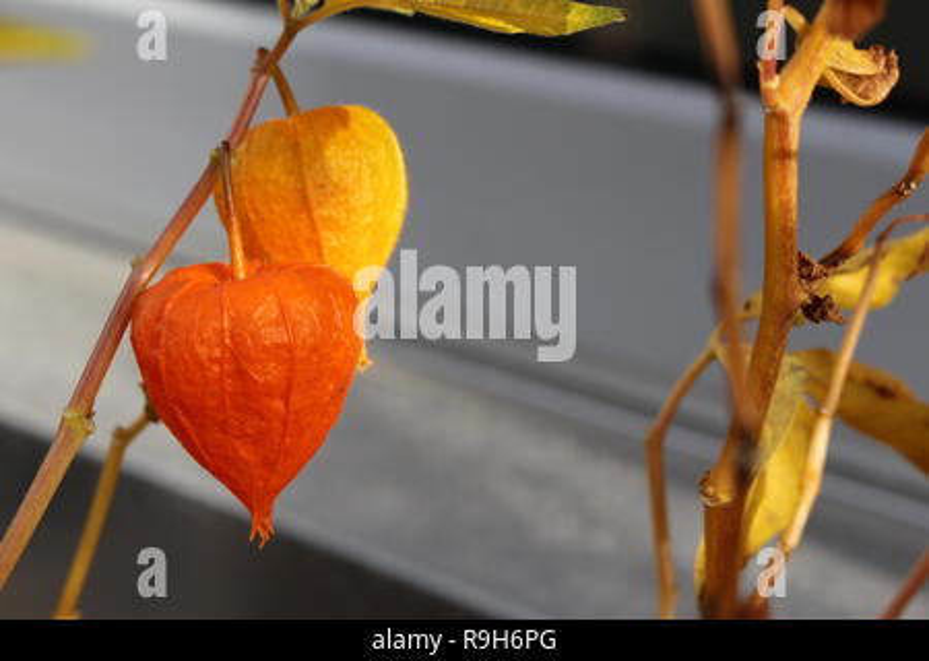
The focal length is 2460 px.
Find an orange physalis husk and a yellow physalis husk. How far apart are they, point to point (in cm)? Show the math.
Orange physalis husk: at (248, 370), depth ~ 44.2 cm
Yellow physalis husk: at (321, 191), depth ~ 46.7 cm
Gap across the image ~ 3.6 cm
Depth gap = 46.7 - 44.2 = 2.5 cm
Straight-line distance = sqrt(gap across the image**2 + depth gap**2) = sqrt(3.6**2 + 2.5**2) = 4.4 cm
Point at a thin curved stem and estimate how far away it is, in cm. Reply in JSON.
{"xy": [661, 488], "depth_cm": 51.8}
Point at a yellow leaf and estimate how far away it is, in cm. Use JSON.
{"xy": [775, 465], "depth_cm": 49.7}
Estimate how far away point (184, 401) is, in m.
0.44
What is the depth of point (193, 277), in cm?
45.5
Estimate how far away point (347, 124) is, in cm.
47.6
